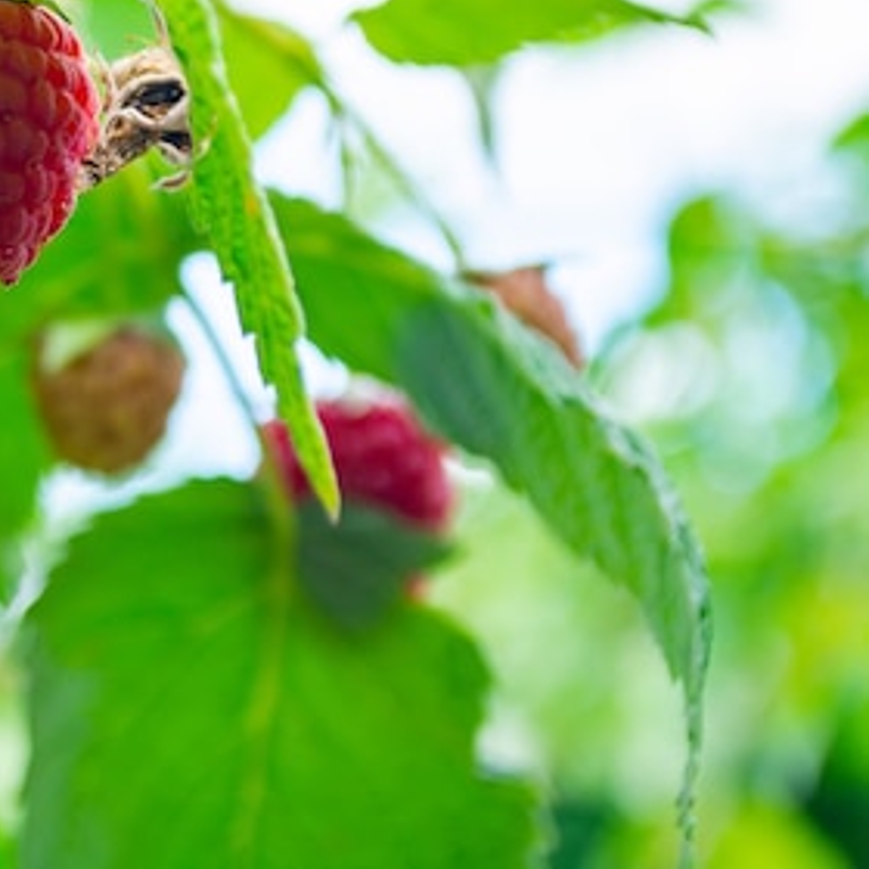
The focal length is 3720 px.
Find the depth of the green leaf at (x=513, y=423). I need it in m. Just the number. 0.294
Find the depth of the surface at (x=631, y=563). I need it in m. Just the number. 0.281
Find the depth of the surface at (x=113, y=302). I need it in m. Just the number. 0.336
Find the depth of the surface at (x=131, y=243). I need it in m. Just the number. 0.335
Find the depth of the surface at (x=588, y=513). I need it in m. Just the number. 0.285
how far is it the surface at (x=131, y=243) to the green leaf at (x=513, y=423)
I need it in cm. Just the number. 5.2
